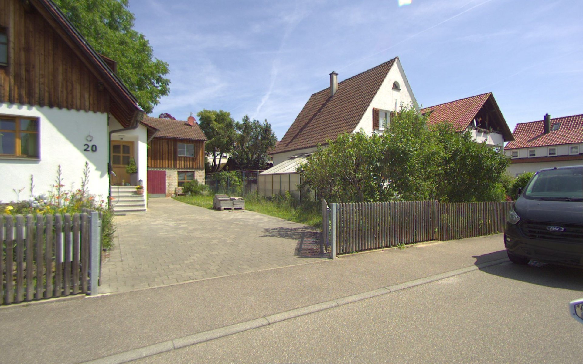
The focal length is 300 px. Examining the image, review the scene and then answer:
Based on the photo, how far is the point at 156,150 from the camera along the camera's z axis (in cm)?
2482

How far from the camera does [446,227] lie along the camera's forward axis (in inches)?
331

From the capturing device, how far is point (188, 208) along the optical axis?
13595mm

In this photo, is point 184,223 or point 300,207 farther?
point 300,207

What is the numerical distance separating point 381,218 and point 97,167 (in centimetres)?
967

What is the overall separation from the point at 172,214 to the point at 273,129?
56.2 feet

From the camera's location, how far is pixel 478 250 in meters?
6.89

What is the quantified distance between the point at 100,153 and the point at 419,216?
10.6 meters

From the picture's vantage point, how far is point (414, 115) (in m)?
9.94

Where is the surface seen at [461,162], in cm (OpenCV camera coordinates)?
(564, -70, 1006)

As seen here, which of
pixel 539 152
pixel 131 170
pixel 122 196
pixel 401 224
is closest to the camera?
pixel 401 224

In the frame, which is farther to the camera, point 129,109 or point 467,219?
point 129,109

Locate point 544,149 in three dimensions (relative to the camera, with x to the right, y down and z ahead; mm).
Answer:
(27907, -3729, 33310)

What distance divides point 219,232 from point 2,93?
791 cm

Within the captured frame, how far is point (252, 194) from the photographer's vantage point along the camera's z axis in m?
19.3

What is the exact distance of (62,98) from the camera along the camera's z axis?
9901 mm

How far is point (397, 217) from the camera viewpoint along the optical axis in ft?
24.2

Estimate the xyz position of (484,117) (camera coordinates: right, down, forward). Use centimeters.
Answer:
(1860, -626, 2915)

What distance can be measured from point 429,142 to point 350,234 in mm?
4961

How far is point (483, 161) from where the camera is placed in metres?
9.74

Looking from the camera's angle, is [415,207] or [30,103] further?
[30,103]

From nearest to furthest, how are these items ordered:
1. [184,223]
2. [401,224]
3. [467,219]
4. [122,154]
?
[401,224]
[467,219]
[184,223]
[122,154]

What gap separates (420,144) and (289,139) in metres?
13.4
